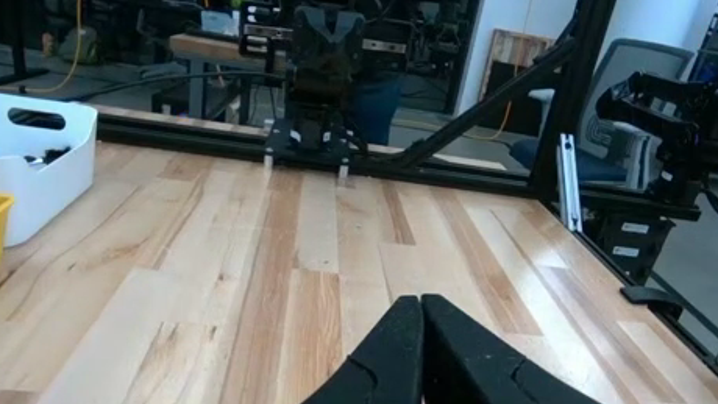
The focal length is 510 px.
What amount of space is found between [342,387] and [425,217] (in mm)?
584

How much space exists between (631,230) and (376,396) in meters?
0.858

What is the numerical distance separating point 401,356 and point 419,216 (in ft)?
1.885

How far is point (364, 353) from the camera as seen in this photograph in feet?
0.247

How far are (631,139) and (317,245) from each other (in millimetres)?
2208

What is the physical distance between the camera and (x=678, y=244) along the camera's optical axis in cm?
309.6

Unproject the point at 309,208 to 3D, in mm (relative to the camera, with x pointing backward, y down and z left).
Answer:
(-610, 8, 58)

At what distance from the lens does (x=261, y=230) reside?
53.6 centimetres

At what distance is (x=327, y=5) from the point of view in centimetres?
55.8

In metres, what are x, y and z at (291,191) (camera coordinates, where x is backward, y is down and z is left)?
(-0.650, -0.013, 0.086)

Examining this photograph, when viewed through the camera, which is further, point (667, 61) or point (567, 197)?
point (667, 61)

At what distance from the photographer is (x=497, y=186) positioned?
77.5cm

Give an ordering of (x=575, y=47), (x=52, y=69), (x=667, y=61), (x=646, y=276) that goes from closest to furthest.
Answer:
1. (x=575, y=47)
2. (x=646, y=276)
3. (x=667, y=61)
4. (x=52, y=69)

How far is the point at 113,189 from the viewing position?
22.45 inches

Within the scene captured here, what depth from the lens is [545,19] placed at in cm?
451.5

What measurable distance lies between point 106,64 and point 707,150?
4.797 m

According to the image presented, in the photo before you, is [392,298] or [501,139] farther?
[501,139]

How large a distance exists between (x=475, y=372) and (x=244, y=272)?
0.403 m

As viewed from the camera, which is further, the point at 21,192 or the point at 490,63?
the point at 490,63

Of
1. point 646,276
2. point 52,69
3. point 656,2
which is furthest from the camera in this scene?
point 52,69

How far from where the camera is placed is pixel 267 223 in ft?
1.805

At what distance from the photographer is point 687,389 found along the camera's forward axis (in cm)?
38.4

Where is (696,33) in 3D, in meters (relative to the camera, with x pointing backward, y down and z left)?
(-3.920, -1.327, -2.660)
